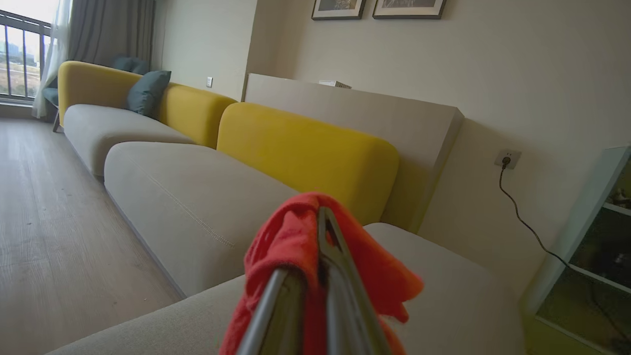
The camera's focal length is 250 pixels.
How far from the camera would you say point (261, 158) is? 1.26 metres.
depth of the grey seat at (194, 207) 0.70 metres, roughly.
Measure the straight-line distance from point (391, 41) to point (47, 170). About 2.15 metres.
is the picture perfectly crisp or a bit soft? a bit soft
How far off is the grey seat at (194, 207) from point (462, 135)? My estimate is 1.23 metres.
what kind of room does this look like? a living room
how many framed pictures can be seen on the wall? two
